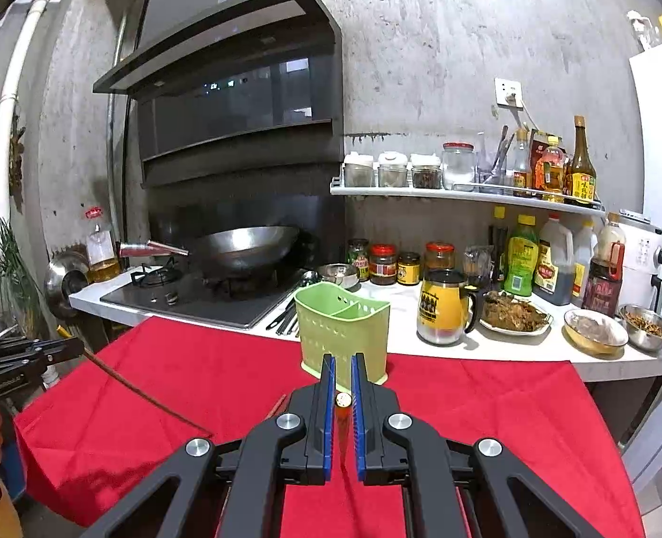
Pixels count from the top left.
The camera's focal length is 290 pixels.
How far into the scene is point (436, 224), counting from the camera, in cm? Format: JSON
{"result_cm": 83.7}
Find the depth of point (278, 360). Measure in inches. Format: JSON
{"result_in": 19.8}
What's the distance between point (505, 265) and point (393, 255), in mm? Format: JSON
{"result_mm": 346}
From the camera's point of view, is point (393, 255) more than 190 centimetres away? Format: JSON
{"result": false}
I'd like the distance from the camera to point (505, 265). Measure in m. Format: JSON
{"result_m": 0.759}
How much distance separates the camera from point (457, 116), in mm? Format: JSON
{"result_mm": 720}
